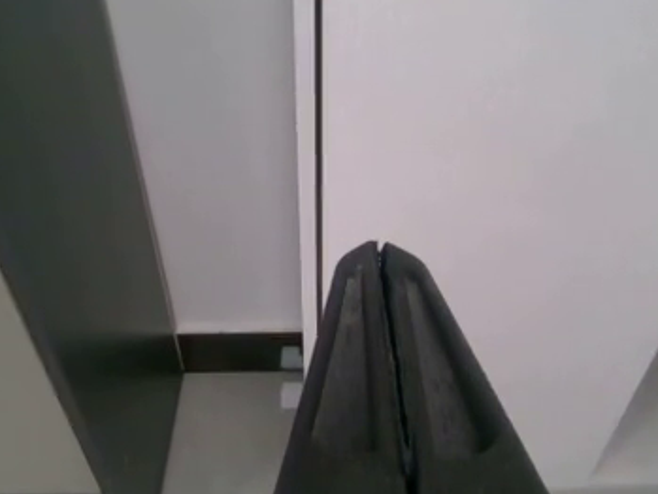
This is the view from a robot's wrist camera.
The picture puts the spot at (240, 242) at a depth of 0.648 metres.
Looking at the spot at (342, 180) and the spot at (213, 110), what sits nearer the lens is the spot at (342, 180).
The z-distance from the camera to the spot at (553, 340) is 0.391 metres.
